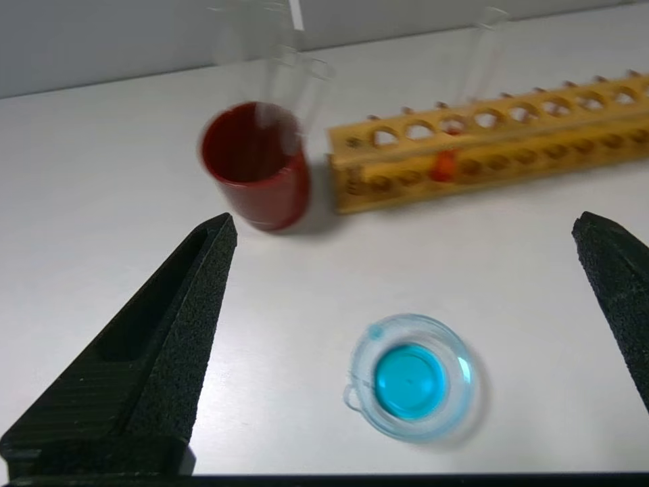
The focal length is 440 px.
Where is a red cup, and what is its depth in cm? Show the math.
Pixel: (258, 200)
Endpoints: (241, 104), (269, 230)
Size in the image = √((269 − 241)² + (230 − 104)²) = 129 px
Actual size ≈ 11.1 cm
Distance from the camera = focal length × actual size ÷ size in the image = 440 × 11.1 ÷ 129 = 37.9 cm
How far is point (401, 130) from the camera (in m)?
0.353
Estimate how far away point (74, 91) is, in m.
0.498
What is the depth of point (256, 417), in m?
0.340
